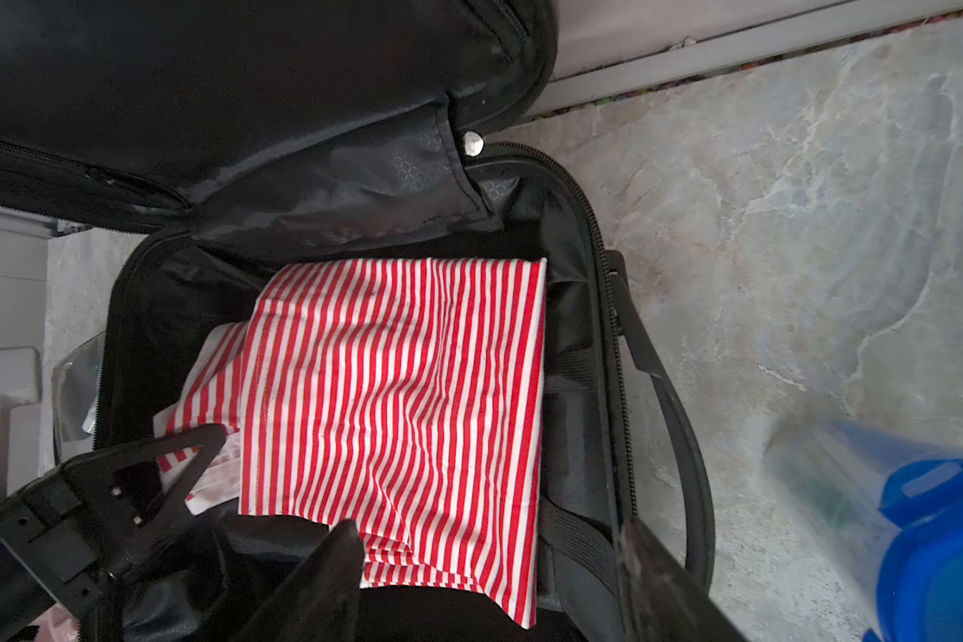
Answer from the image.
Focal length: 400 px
[INFO] remaining stroke from the gripper tips to the striped fabric at 373,387: 174mm.
[INFO] fingertip-to-striped fabric at 373,387 lateral offset: Left by 75mm.
